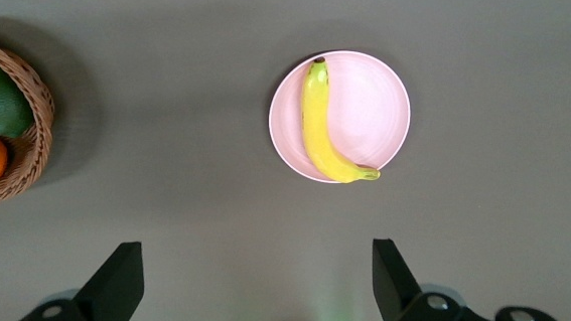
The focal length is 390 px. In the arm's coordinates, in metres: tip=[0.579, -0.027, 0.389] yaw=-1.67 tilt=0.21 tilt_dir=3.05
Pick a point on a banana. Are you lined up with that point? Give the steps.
Banana: at (324, 156)
Where the gripper would land: (271, 57)
Error right in the picture ≈ 0.073 m
Error up in the picture ≈ -0.133 m
Picture right, in the arm's axes = (cos(yaw), sin(yaw)) = (cos(-1.67), sin(-1.67)) = (-0.099, -0.995)
Picture up, in the arm's axes = (-sin(yaw), cos(yaw)) = (0.995, -0.099)
Move = error right × picture right + error up × picture up = 0.073 × (-0.099, -0.995) + (-0.133) × (0.995, -0.099) = (-0.140, -0.059) m
Target = tip + move = (0.579, -0.027) + (-0.140, -0.059) = (0.439, -0.086) m
Length of the move = √((-0.140)² + (-0.059)²) = 0.152 m
Lined up (within 0.02 m)? 0.152 ≥ 0.02, so no
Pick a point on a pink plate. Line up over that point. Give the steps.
Pink plate: at (369, 109)
Where the gripper would land: (271, 57)
Error right in the picture ≈ 0.138 m
Error up in the picture ≈ -0.076 m
Picture right, in the arm's axes = (cos(yaw), sin(yaw)) = (cos(-1.67), sin(-1.67)) = (-0.099, -0.995)
Picture up, in the arm's axes = (-sin(yaw), cos(yaw)) = (0.995, -0.099)
Move = error right × picture right + error up × picture up = 0.138 × (-0.099, -0.995) + (-0.076) × (0.995, -0.099) = (-0.089, -0.130) m
Target = tip + move = (0.579, -0.027) + (-0.089, -0.130) = (0.490, -0.157) m
Length of the move = √((-0.089)² + (-0.130)²) = 0.158 m
Already lined up (within 0.02 m)? 0.158 ≥ 0.02, so no
